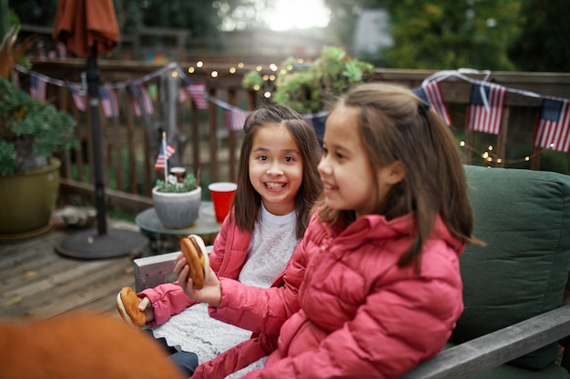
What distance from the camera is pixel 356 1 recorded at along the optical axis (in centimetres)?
2023

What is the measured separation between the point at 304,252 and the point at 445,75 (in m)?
1.96

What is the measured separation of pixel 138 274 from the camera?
1.77m

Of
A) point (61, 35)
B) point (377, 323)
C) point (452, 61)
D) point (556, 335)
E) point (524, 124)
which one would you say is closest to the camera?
point (377, 323)

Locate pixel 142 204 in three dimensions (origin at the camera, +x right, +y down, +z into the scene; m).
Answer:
(-1.28, 0.14, 4.60)

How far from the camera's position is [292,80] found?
126 inches

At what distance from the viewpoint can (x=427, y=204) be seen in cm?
107

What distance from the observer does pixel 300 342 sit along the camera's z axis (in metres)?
1.19

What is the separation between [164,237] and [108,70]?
2.05m

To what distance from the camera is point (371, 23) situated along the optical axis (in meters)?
16.5

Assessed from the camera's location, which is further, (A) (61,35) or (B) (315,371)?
(A) (61,35)

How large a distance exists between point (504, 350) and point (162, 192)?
6.28 ft

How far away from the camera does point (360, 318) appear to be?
105cm

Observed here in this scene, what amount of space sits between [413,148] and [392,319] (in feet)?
1.17

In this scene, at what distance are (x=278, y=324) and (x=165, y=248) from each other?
2253 mm

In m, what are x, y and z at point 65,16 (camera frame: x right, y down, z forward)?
(-1.55, -1.22, 3.62)

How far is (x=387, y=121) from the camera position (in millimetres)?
1082

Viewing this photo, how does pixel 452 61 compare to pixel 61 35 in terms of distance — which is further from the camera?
pixel 452 61

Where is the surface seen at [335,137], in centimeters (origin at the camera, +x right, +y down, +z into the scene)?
(11, -11, 112)

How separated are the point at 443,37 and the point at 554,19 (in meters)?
1.83

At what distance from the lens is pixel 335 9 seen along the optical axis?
76.5ft

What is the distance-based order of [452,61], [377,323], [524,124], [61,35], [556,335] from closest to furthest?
[377,323] → [556,335] → [524,124] → [61,35] → [452,61]

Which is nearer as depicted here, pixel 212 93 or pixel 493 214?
pixel 493 214
